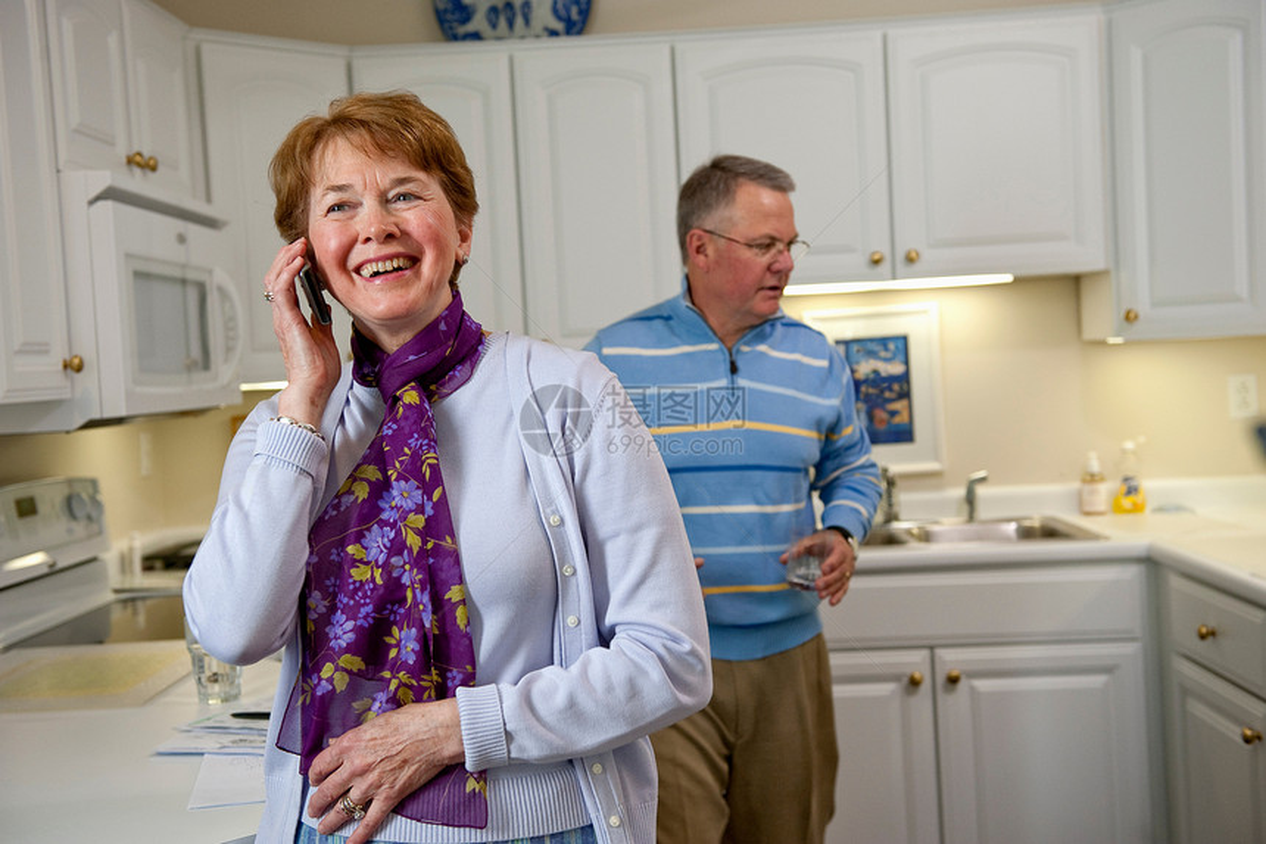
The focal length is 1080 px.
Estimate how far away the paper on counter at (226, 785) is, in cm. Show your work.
Opposite edges: (192, 787), (264, 786)
Physical size ≈ 7.6 cm
Size in pixels = √((264 - 192)² + (787 - 786)²) = 72 px
Distance = focal length · physical size / size in pixels = 1080 · 7.6 / 72 = 114.0 cm
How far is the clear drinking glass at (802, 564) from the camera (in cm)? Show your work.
Opposite edges: (805, 538), (805, 590)
Physical size ≈ 8.2 cm
Size in pixels = 590 - 538 = 52 px
Distance = focal length · physical size / size in pixels = 1080 · 8.2 / 52 = 170.3 cm
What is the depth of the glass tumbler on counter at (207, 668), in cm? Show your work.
Opposite edges: (185, 619), (203, 704)
Physical size ≈ 11.6 cm
Size in pixels = √((203 - 185)² + (704 - 619)²) = 87 px
Distance = focal length · physical size / size in pixels = 1080 · 11.6 / 87 = 144.0 cm
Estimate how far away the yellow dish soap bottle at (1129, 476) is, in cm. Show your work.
Opposite edges: (1129, 439), (1129, 513)
Physical size ≈ 19.1 cm
Size in pixels = 513 - 439 = 74 px
Distance = focal length · physical size / size in pixels = 1080 · 19.1 / 74 = 278.8 cm
